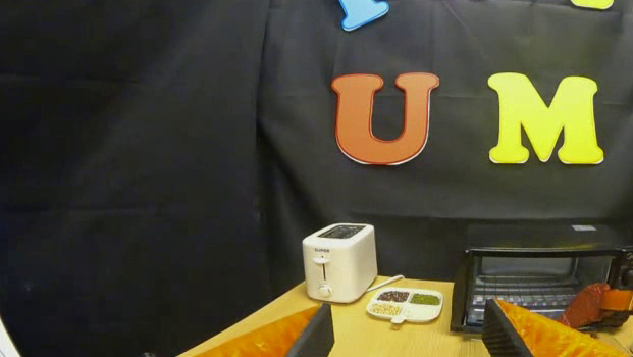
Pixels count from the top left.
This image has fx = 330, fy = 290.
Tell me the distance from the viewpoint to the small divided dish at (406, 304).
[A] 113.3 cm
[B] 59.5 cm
[B]
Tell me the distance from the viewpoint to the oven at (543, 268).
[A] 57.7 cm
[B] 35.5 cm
[A]
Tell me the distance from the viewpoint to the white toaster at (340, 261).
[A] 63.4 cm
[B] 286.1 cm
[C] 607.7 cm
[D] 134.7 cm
[A]
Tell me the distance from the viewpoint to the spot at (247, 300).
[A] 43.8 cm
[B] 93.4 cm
[B]
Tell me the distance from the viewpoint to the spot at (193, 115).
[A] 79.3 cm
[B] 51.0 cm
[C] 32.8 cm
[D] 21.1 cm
[A]
